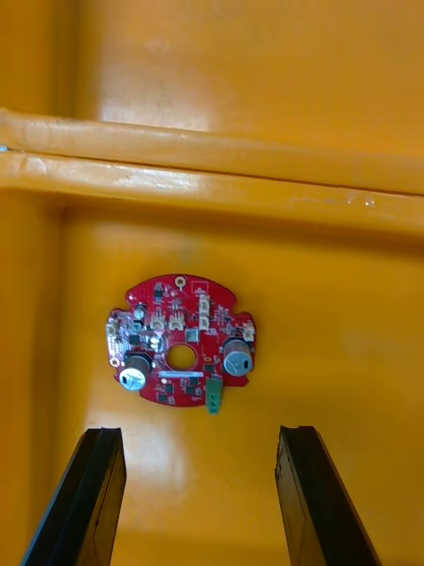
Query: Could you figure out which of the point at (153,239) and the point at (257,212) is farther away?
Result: point at (153,239)
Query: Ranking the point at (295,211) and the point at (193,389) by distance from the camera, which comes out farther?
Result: point at (193,389)
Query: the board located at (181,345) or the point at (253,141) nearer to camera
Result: point at (253,141)
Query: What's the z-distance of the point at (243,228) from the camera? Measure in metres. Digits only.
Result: 0.210
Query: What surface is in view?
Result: Smooth, shiny yellow-orange plastic
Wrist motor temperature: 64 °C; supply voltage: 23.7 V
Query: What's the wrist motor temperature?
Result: The wrist motor temperature is 64 °C.
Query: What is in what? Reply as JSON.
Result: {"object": "red circuit board", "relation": "in", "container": "yellow-orange bin"}
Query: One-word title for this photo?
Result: Electronics
